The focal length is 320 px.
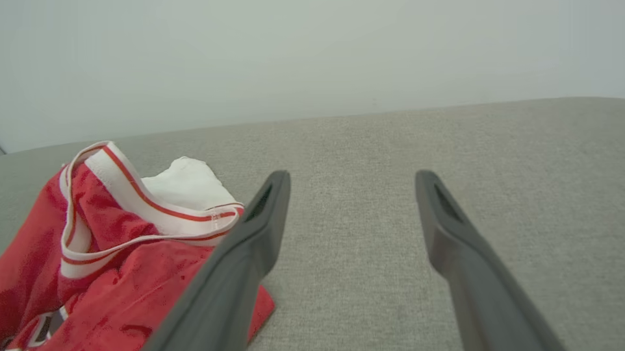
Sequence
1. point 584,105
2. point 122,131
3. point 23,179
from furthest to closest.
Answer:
point 122,131 → point 23,179 → point 584,105

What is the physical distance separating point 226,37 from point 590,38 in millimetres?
598

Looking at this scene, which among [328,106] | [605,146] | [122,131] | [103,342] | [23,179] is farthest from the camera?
[122,131]

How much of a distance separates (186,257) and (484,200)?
22.4 cm

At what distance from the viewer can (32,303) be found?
0.201 meters

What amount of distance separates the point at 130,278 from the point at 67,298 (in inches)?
1.70

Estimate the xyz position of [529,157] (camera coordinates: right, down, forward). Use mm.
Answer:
(205, -16, 277)

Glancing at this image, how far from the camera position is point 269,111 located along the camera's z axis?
2.041 ft

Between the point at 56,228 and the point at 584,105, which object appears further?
the point at 584,105

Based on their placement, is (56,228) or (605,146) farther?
(605,146)

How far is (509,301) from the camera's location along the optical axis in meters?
0.061

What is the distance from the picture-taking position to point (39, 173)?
1.510 ft

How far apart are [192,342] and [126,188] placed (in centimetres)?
20.0

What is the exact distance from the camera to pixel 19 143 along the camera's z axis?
805 millimetres

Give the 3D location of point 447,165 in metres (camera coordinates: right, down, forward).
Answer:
(0.128, -0.009, 0.290)

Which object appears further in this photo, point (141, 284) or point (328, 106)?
point (328, 106)

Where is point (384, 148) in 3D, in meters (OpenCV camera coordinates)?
(0.077, -0.030, 0.336)

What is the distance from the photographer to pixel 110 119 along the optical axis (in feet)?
2.317

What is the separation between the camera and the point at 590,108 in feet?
1.104

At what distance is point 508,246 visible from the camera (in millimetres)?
211

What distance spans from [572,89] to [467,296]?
618mm

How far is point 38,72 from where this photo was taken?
66.8 cm

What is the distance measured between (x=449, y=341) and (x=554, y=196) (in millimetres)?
153
